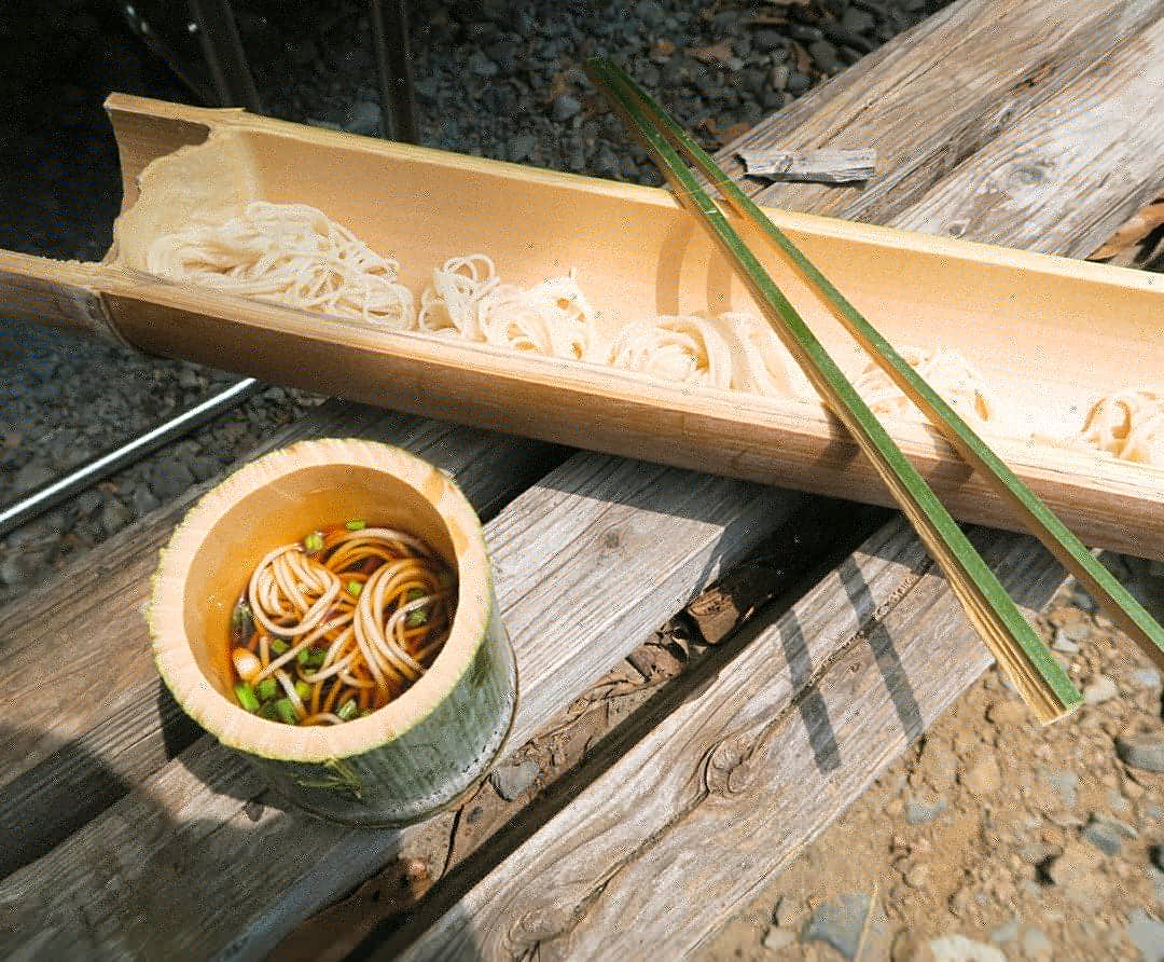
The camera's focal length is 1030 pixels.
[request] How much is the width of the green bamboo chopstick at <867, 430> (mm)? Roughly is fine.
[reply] 7 mm.
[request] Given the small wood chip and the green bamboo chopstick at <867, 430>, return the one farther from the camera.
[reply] The small wood chip.
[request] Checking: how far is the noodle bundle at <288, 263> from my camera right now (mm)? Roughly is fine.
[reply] 392 mm.
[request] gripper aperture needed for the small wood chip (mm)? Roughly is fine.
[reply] 13 mm.
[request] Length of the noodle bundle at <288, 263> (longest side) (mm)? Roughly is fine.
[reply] 99 mm.
